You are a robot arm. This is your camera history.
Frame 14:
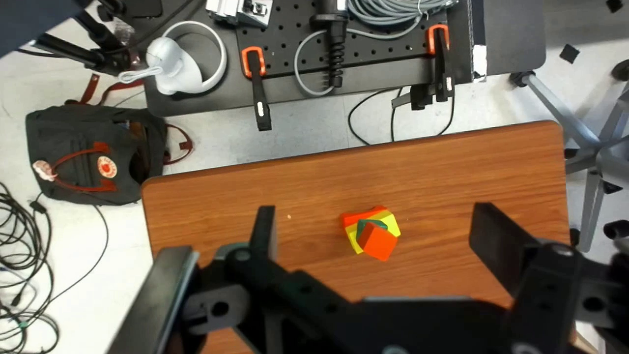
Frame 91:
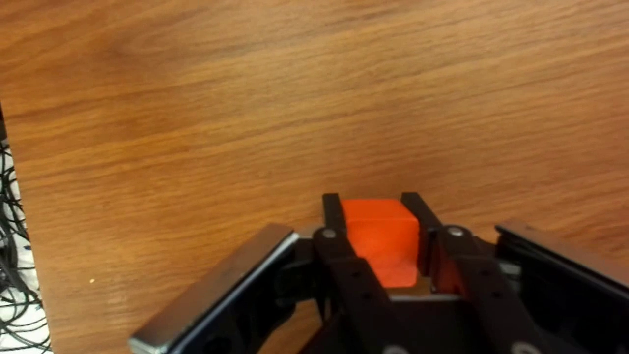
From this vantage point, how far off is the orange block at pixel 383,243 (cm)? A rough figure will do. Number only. 14
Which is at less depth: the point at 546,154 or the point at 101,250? point at 546,154
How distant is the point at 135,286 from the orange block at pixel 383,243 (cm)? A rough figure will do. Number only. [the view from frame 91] 15
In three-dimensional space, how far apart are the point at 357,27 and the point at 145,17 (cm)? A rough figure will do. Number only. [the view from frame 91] 11
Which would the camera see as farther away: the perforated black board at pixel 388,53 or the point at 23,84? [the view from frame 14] point at 23,84
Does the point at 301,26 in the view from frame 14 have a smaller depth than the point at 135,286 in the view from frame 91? No
